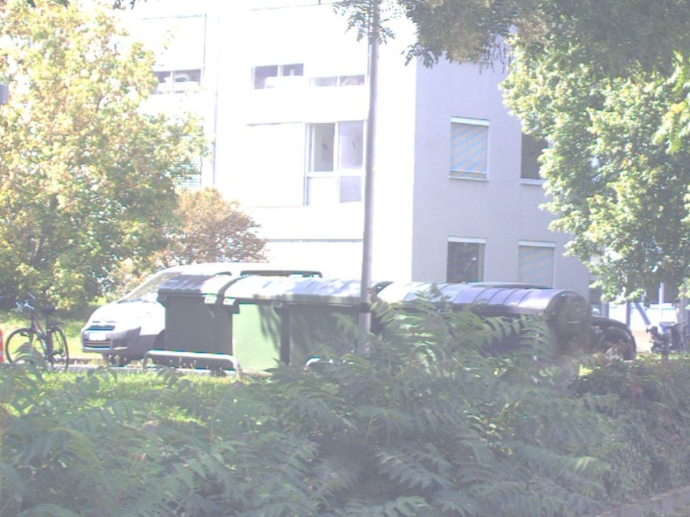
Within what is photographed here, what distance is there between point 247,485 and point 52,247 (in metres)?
43.3

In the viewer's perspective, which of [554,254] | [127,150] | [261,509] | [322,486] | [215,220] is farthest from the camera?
[554,254]

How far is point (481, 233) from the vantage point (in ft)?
198

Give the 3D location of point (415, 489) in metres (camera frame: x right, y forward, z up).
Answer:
(0.32, 10.55, -1.03)

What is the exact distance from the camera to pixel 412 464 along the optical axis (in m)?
10.2

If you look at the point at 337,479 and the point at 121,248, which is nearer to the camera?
the point at 337,479

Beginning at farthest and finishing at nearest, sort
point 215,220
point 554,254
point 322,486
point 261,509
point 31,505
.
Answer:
point 554,254 → point 215,220 → point 322,486 → point 261,509 → point 31,505

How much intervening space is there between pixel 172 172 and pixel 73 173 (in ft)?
7.66

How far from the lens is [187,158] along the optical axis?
49.4m

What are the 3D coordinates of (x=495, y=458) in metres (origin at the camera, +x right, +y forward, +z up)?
(0.67, 10.47, -0.89)

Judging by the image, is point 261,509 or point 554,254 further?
point 554,254

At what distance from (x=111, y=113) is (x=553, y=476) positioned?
126 ft

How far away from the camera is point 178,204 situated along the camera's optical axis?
49388 mm

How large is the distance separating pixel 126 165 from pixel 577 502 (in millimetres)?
38903

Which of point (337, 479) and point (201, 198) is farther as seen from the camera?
point (201, 198)

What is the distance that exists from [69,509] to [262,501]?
1034 mm

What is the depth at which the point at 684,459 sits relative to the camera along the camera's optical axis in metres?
15.0

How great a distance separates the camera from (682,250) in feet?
143

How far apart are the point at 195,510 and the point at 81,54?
42.8m

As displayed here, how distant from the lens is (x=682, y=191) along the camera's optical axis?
43603 mm

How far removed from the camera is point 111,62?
5352 cm

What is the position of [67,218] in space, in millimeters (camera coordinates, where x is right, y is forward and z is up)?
(-5867, 49638, 848)

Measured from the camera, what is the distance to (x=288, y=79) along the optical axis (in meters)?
62.7
